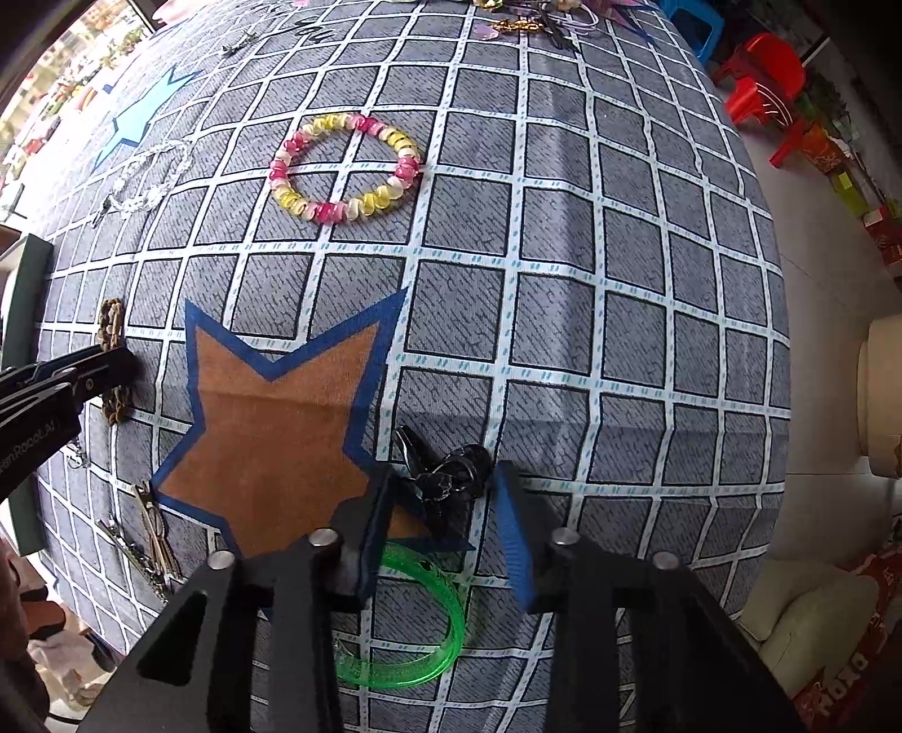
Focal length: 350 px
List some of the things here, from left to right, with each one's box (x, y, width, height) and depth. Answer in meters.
pink and yellow bracelet: [268, 113, 154, 111], 0.128 m
green bracelet: [334, 543, 131, 147], 0.116 m
black hair clip: [394, 425, 98, 115], 0.113 m

